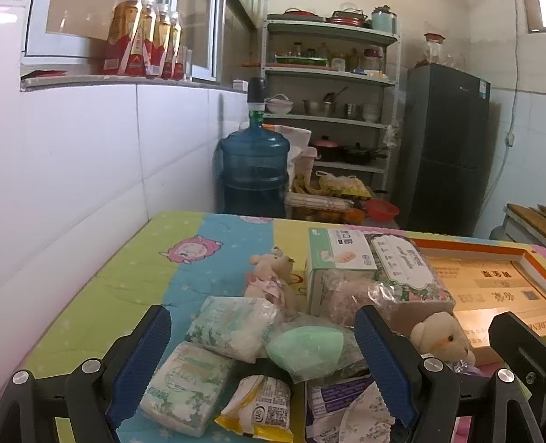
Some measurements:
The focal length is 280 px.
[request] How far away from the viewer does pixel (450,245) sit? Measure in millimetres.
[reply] Depth: 388 millimetres.
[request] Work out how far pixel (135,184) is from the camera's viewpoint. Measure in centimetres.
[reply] 46.1 centimetres, roughly.
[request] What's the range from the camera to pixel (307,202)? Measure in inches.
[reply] Maybe 43.2 inches.
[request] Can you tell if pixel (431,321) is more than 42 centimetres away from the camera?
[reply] no
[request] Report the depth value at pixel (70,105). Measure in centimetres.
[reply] It's roughly 26.1 centimetres from the lens.
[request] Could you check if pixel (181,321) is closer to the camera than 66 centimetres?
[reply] yes
